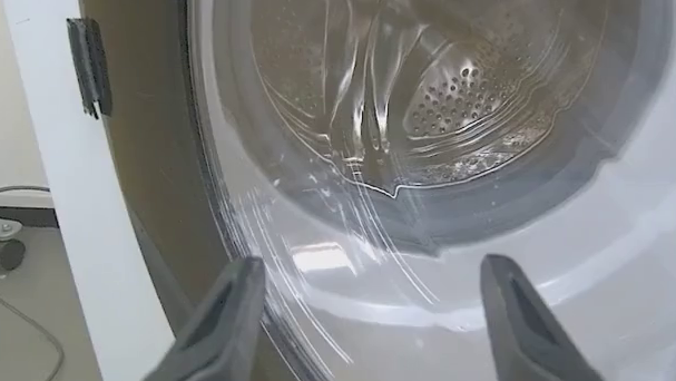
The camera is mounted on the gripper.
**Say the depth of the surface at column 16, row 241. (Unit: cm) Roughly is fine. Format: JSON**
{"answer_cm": 101}

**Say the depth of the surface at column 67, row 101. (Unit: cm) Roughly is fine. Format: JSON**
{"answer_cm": 41}

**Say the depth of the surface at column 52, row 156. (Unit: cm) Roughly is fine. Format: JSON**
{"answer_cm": 44}

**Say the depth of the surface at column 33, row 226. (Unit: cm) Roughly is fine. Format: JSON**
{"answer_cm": 105}

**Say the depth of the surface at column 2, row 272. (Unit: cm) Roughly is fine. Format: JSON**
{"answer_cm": 98}

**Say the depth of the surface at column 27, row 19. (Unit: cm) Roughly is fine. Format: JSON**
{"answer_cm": 39}

